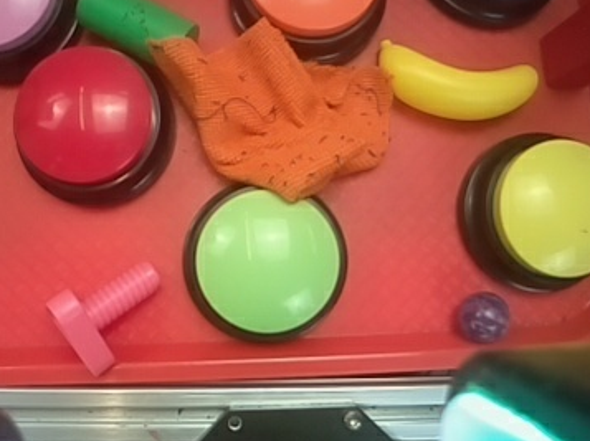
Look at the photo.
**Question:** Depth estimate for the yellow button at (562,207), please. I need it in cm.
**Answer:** 26.9 centimeters.

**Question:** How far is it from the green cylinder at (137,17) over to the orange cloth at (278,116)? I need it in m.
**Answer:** It comes to 0.087 meters.

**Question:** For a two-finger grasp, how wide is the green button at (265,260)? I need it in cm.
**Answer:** 8.0 centimeters

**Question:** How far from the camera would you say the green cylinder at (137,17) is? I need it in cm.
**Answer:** The green cylinder at (137,17) sits about 27.4 centimeters away.

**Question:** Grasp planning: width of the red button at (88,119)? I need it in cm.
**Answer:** I'd estimate 7.3 centimeters.

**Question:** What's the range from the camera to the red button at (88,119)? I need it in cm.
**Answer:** 26.4 centimeters or so.

